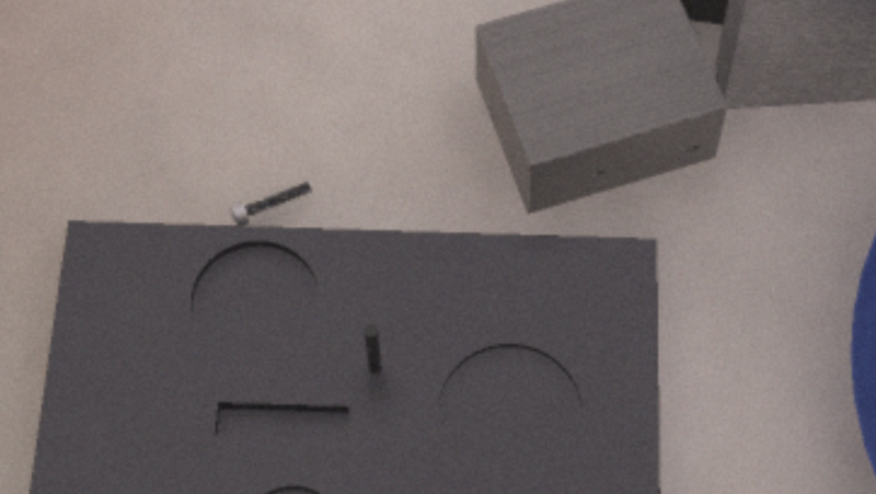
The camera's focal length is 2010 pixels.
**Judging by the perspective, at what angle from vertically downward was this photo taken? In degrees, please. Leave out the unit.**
25

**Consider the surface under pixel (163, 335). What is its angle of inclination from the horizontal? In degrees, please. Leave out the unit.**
0

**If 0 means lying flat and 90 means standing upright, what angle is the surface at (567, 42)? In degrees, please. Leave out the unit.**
0

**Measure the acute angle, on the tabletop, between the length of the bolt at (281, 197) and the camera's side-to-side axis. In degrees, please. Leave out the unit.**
23

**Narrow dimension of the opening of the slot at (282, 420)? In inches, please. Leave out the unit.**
0.5

